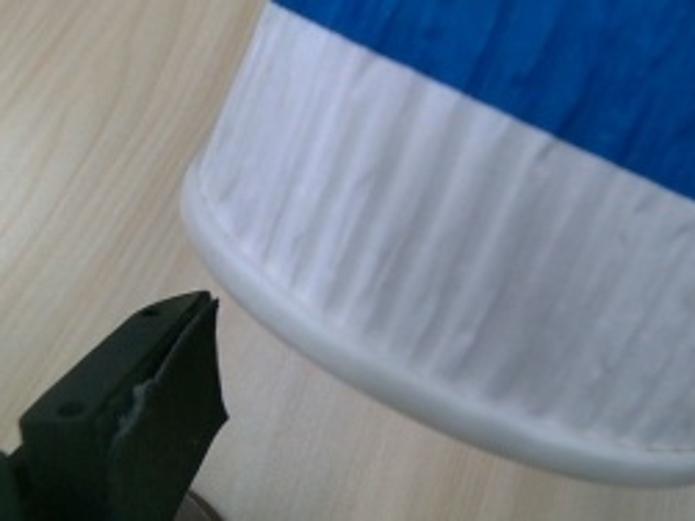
Weighing the point at [20, 153] against the point at [425, 400] for camera distance, the nearer is the point at [425, 400].
As far as I can tell, the point at [53, 4] is 32.1 cm from the camera.
The camera depth at the point at [524, 26] is 5.3 cm.
The distance from the camera to the point at [48, 442] is 6.7 cm.
Looking through the camera, the point at [593, 436] is about 6.1 cm away.
The direct distance between the point at [425, 400] and the point at [53, 4] works out to 33.8 cm.
